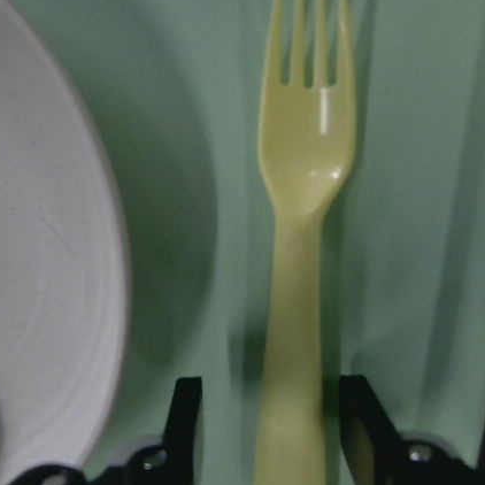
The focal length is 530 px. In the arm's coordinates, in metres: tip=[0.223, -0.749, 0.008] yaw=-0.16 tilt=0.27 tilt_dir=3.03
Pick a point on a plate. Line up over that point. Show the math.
Plate: at (20, 208)
Where the gripper would land: (270, 408)
Gap right in the picture ≈ -0.078 m
Gap up in the picture ≈ 0.061 m
Picture right, in the arm's axes = (cos(yaw), sin(yaw)) = (cos(-0.16), sin(-0.16)) = (0.987, -0.159)
Picture up, in the arm's axes = (-sin(yaw), cos(yaw)) = (0.159, 0.987)
Move = gap right * picture right + gap up * picture up = -0.078 * (0.987, -0.159) + 0.061 * (0.159, 0.987) = (-0.067, 0.073) m
Target = tip + move = (0.223, -0.749) + (-0.067, 0.073) = (0.156, -0.676) m
Length of the move = sqrt((-0.067)^2 + 0.073^2) = 0.099 m
Lined up already (within 0.02 m)? 0.099 >= 0.02, so no
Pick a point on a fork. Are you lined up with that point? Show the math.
Fork: at (306, 120)
Where the gripper would land: (270, 408)
Gap right in the picture ≈ 0.013 m
Gap up in the picture ≈ 0.085 m
Picture right, in the arm's axes = (cos(yaw), sin(yaw)) = (cos(-0.16), sin(-0.16)) = (0.987, -0.159)
Picture up, in the arm's axes = (-sin(yaw), cos(yaw)) = (0.159, 0.987)
Move = gap right * picture right + gap up * picture up = 0.013 * (0.987, -0.159) + 0.085 * (0.159, 0.987) = (0.026, 0.082) m
Target = tip + move = (0.223, -0.749) + (0.026, 0.082) = (0.249, -0.667) m
Length of the move = sqrt(0.026^2 + 0.082^2) = 0.086 m
Lined up (within 0.02 m)? 0.086 >= 0.02, so no
